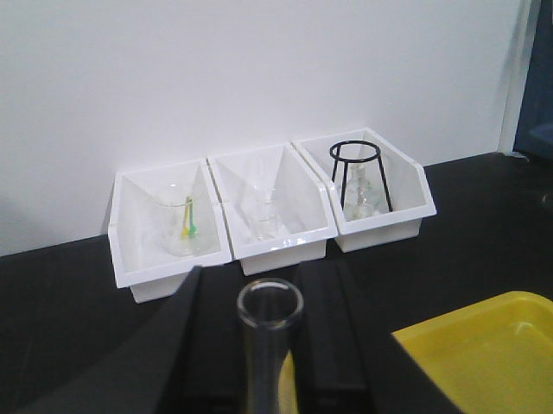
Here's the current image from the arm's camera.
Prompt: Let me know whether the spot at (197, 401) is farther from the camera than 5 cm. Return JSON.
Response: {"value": true}

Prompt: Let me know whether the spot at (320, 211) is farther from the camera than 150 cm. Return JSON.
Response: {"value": false}

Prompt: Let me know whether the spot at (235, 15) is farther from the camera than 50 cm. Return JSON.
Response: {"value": true}

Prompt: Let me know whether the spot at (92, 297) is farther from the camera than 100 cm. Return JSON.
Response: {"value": false}

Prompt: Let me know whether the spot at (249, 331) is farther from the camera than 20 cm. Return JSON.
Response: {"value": false}

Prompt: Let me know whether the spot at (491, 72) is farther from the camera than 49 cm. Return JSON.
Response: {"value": true}

